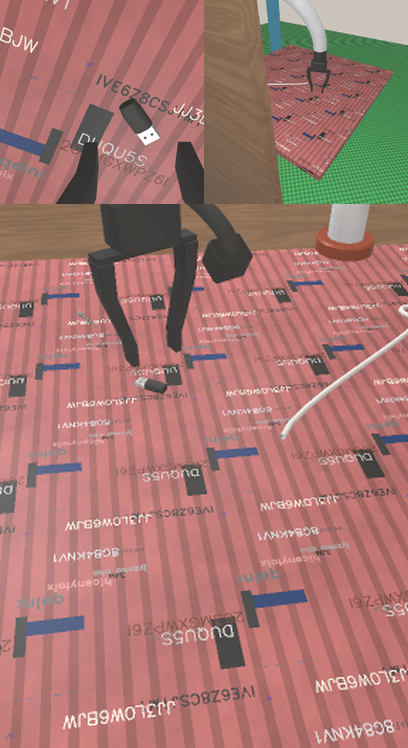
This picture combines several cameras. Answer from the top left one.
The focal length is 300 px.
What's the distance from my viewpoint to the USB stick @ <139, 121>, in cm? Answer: 19.2 centimeters
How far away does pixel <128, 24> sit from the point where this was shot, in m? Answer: 0.173 meters
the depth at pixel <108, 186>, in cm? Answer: 23.4 centimeters
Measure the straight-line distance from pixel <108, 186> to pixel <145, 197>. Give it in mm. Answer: 31 millimeters
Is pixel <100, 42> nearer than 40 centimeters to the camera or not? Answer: yep
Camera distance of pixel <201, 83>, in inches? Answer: 7.4 inches
